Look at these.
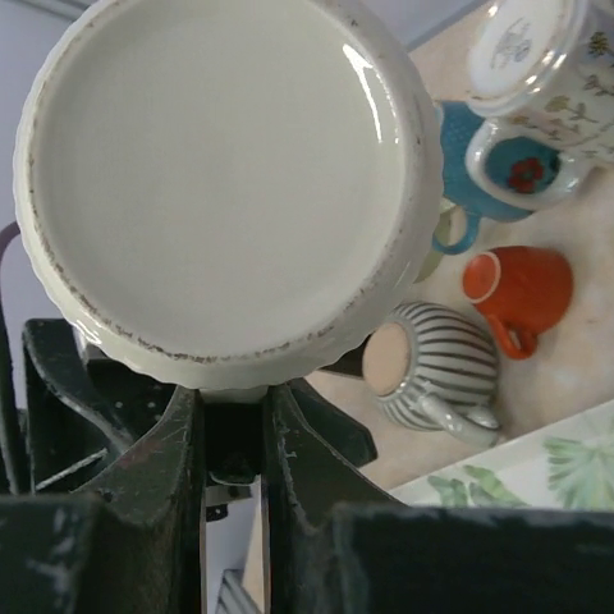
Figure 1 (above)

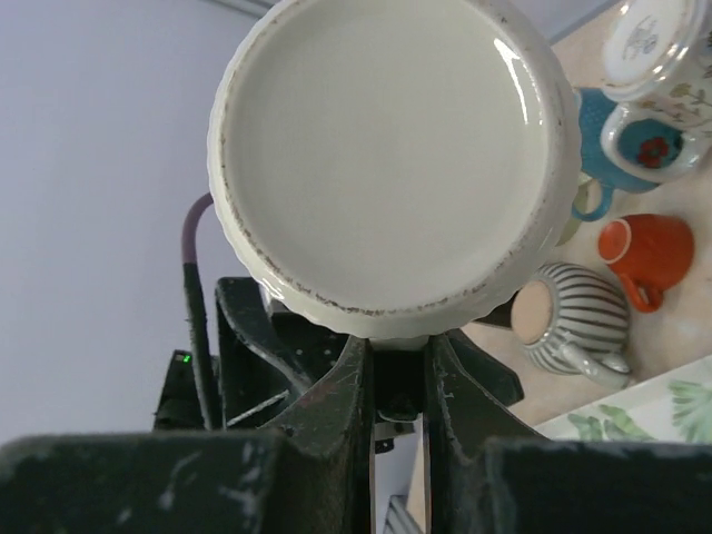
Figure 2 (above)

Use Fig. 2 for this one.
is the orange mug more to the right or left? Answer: Right.
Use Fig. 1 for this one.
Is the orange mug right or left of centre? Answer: Right.
